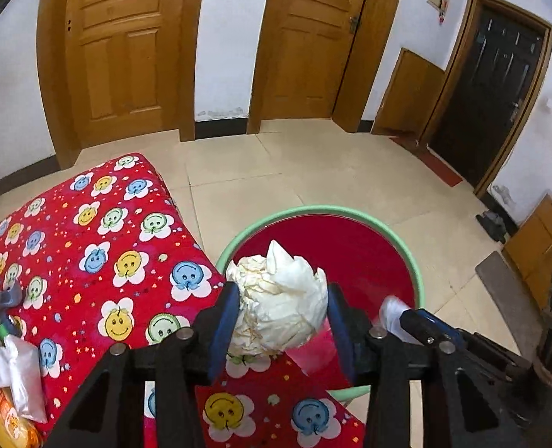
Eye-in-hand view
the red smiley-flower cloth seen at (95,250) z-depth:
18.6 centimetres
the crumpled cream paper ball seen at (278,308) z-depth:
10.8 centimetres
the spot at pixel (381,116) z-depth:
183.8 centimetres
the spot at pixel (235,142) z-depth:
145.3 centimetres
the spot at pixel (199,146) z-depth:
136.5 centimetres
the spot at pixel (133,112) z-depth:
124.3 centimetres
